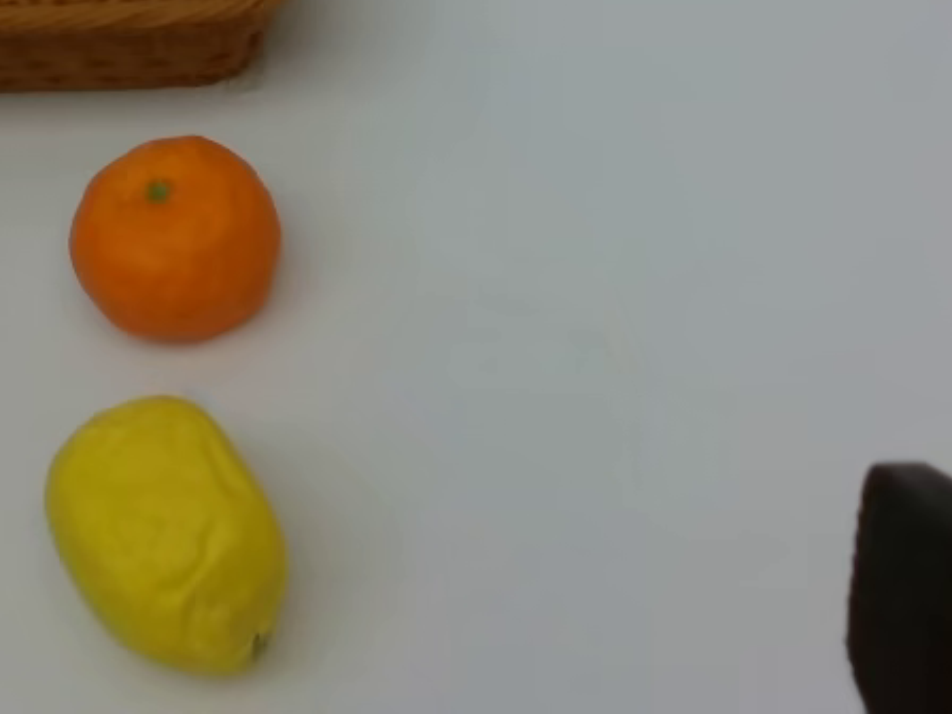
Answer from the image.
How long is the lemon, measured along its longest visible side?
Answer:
roughly 8.1 cm
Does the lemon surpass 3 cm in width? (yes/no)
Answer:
yes
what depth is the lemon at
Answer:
roughly 34.5 cm
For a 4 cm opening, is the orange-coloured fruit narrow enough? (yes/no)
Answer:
no
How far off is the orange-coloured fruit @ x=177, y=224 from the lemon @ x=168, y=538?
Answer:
roughly 11.1 cm
